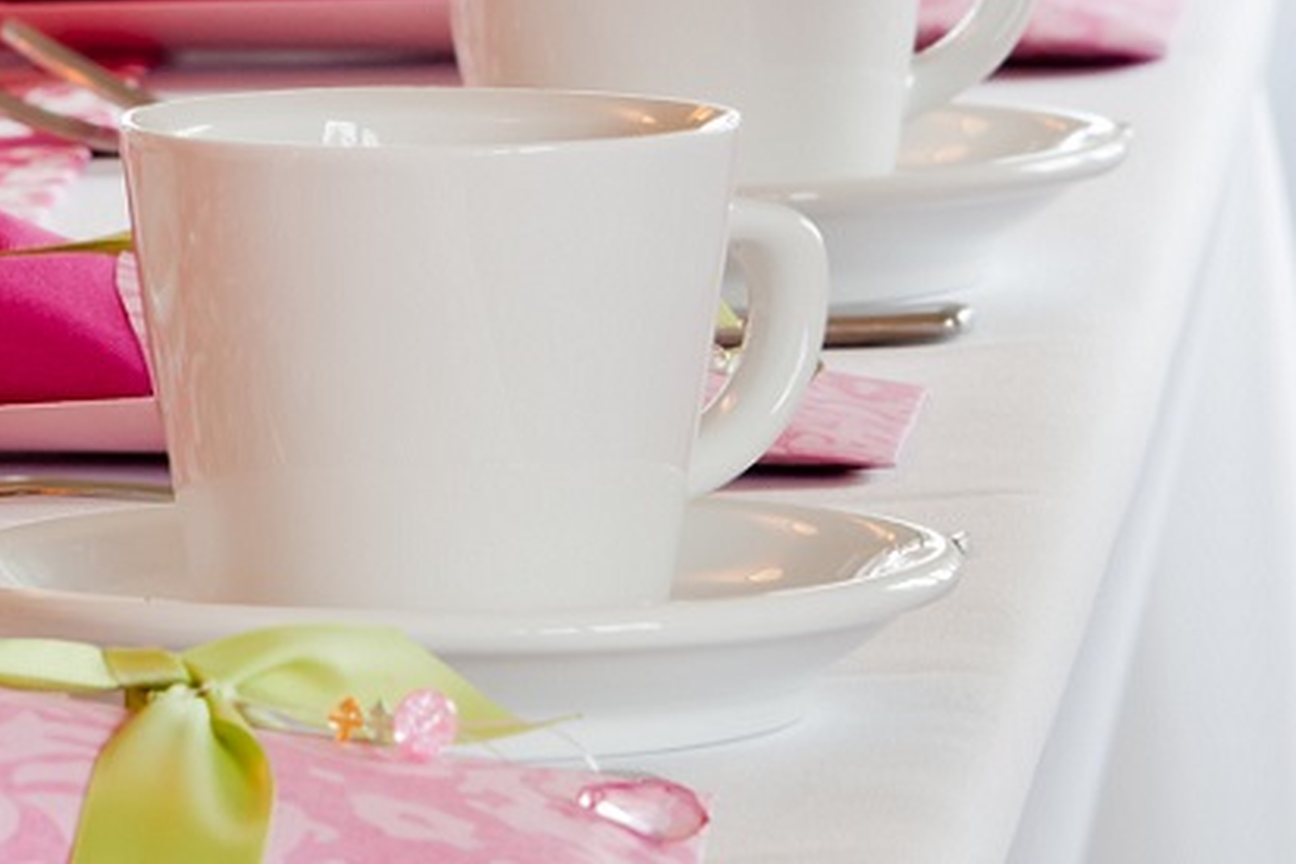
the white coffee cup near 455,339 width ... 96 mm.
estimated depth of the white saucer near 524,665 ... 1022 mm.
